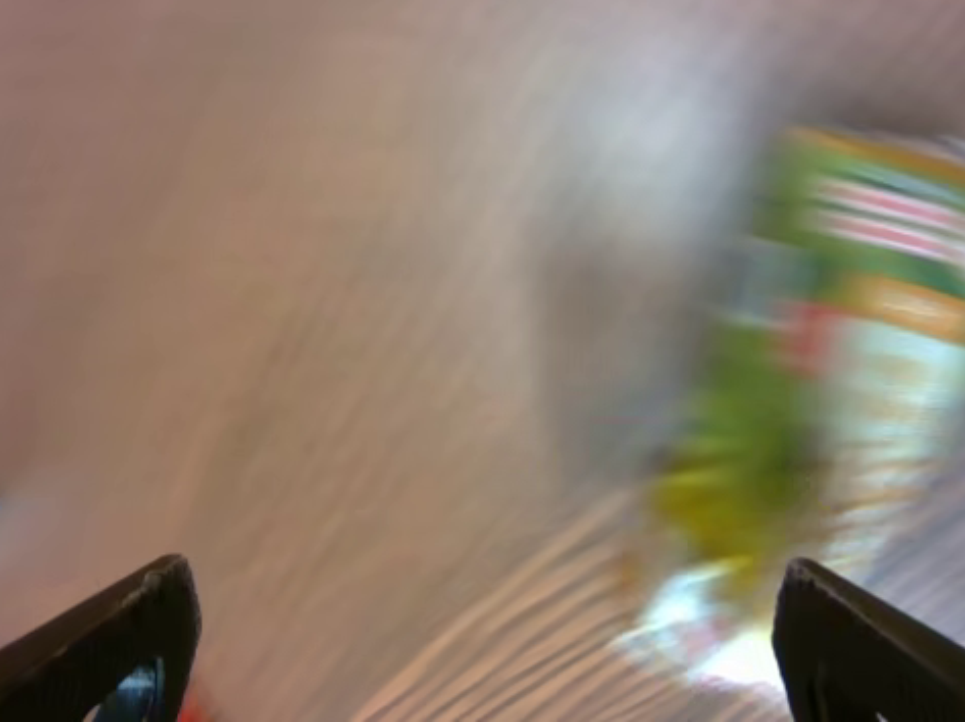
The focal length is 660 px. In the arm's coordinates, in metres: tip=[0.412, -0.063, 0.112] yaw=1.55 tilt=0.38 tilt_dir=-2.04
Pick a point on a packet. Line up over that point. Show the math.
Packet: at (874, 364)
Where the gripper would land: (617, 371)
Error right in the picture ≈ 0.067 m
Error up in the picture ≈ 0.010 m
Picture right, in the arm's axes = (cos(yaw), sin(yaw)) = (cos(1.55), sin(1.55)) = (0.021, 1.000)
Picture up, in the arm's axes = (-sin(yaw), cos(yaw)) = (-1.000, 0.021)
Move = error right × picture right + error up × picture up = 0.067 × (0.021, 1.000) + 0.010 × (-1.000, 0.021) = (-0.009, 0.067) m
Goal = tip + move = (0.412, -0.063) + (-0.009, 0.067) = (0.403, 0.004) m
Distance to move = √((-0.009)² + 0.067²) = 0.068 m
Lined up already (within 0.02 m)? 0.068 ≥ 0.02, so no
